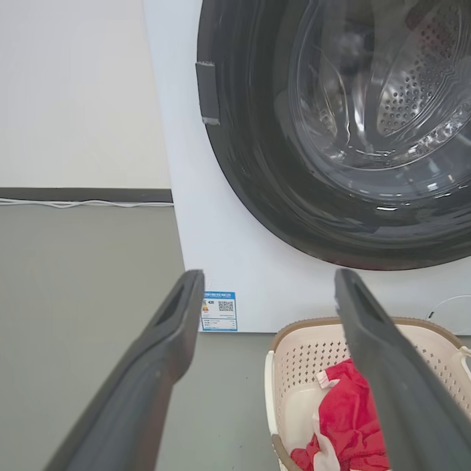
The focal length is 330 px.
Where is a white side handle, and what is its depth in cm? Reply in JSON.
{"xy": [267, 362], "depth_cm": 44.5}
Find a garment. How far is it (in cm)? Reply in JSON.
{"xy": [342, 457], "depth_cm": 42.0}
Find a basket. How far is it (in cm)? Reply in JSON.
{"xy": [310, 345], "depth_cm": 53.6}
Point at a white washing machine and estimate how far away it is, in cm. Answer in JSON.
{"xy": [396, 129], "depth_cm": 45.6}
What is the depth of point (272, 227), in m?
0.465
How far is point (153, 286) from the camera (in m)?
0.791
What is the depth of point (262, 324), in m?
0.637
